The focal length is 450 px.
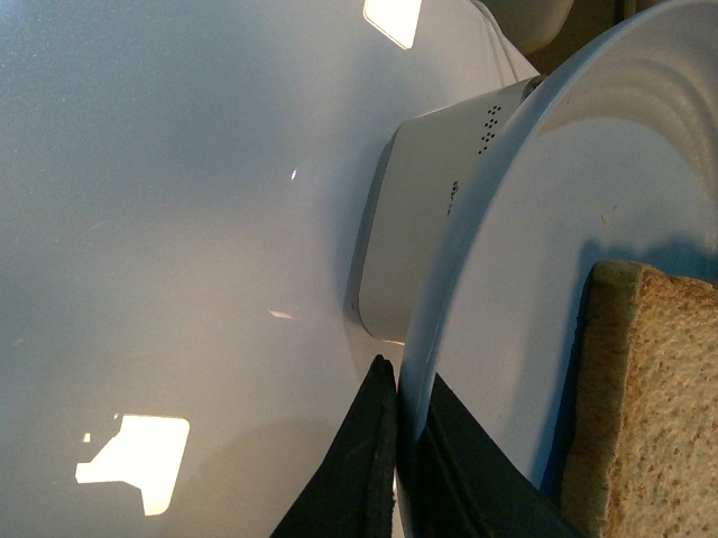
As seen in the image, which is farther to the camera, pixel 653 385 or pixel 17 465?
pixel 17 465

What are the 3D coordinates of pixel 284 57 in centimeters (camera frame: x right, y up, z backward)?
(-6.9, 20.3, -41.5)

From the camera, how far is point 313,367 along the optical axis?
430 millimetres

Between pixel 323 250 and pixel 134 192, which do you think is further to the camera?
pixel 323 250

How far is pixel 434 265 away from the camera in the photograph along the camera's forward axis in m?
0.088

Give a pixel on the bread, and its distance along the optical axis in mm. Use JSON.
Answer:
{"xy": [645, 405], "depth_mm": 131}

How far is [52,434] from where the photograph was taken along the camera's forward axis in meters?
0.301

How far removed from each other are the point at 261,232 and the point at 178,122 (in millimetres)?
111

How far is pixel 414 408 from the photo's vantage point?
81 mm

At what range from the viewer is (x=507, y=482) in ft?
0.217

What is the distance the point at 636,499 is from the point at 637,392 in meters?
0.030

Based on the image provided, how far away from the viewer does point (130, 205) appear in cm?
33.3

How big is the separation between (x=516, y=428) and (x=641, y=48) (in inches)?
4.35

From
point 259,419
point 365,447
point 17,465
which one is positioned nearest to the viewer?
point 365,447

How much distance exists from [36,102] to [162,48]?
3.99 inches

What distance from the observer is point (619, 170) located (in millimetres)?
146

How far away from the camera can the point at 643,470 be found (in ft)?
0.422

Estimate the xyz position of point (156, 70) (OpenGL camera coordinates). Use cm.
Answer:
(-15.7, 16.0, -34.5)
